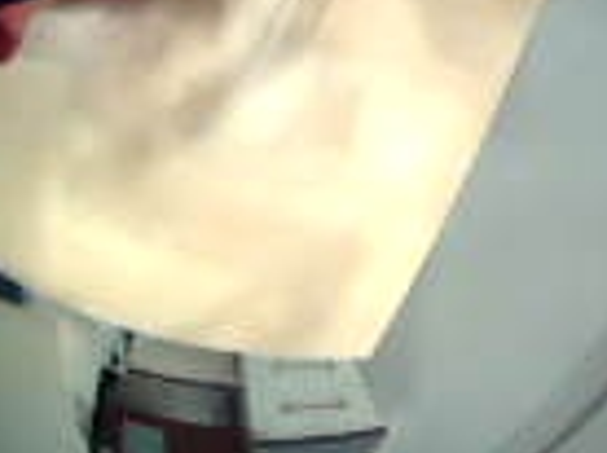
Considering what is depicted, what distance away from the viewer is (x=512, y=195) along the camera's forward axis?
722 millimetres

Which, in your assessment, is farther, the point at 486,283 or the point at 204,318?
the point at 486,283

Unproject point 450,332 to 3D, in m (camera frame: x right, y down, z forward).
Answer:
(0.386, 0.323, 0.917)

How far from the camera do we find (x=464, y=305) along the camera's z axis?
0.87 m

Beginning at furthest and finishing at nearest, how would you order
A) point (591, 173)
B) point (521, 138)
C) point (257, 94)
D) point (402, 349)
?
point (402, 349) → point (521, 138) → point (591, 173) → point (257, 94)

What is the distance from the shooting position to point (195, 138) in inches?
9.49

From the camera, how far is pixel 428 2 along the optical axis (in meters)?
0.20

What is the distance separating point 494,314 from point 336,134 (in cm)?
74.3

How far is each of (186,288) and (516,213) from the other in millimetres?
724

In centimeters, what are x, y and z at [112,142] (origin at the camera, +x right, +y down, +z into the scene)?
(-14.4, -4.8, 23.7)

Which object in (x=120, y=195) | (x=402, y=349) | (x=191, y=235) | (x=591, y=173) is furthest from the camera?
(x=402, y=349)

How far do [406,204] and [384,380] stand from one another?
110.2 centimetres

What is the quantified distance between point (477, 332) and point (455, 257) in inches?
8.56

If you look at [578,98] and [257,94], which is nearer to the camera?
[257,94]

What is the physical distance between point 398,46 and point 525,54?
0.74 m

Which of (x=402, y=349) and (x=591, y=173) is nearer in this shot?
(x=591, y=173)

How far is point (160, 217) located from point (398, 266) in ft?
0.73

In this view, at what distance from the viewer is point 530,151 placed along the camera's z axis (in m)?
0.67

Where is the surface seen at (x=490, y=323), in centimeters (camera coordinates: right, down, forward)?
(43.8, 27.6, 78.2)

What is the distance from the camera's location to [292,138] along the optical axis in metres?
0.25

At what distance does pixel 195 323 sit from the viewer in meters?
0.35

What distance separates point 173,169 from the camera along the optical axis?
0.832 feet

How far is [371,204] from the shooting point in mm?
293
